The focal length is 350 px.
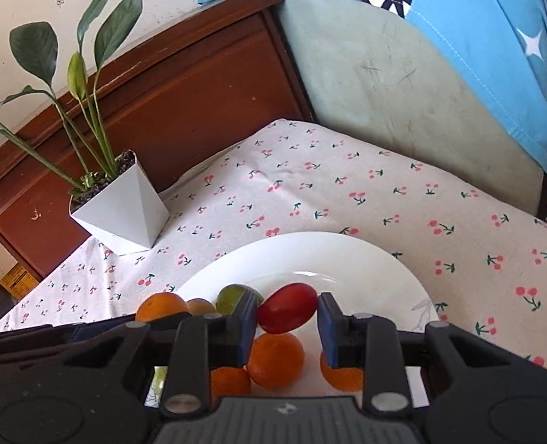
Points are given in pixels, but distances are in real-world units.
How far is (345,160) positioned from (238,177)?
125 millimetres

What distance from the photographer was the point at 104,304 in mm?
313

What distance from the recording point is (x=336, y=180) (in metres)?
0.309

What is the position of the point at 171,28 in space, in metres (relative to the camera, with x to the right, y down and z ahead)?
(-0.114, -0.212, 0.333)

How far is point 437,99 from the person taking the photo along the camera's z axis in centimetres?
26.2

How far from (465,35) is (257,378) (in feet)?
0.841

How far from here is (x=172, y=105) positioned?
15.42 inches

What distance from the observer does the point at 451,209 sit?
0.735 ft

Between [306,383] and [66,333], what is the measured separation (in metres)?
0.133

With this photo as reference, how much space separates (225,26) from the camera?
367 millimetres

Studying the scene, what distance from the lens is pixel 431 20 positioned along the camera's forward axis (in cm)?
20.8

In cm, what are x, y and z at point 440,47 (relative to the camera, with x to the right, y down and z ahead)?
(12.3, -13.0, 21.7)

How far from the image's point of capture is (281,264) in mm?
247

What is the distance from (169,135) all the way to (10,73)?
1.747ft

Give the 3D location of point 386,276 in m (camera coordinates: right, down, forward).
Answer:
(0.066, 0.033, 0.198)

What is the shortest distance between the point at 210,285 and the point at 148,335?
17.3 cm

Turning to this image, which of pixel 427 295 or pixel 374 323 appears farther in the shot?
pixel 427 295

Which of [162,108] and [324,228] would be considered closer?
[324,228]

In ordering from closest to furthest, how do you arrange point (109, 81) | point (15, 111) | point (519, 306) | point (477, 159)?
point (519, 306), point (477, 159), point (109, 81), point (15, 111)

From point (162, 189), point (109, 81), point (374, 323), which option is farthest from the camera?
point (162, 189)

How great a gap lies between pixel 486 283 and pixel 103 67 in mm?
393

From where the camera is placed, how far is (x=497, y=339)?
15.2cm

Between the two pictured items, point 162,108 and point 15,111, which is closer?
point 162,108
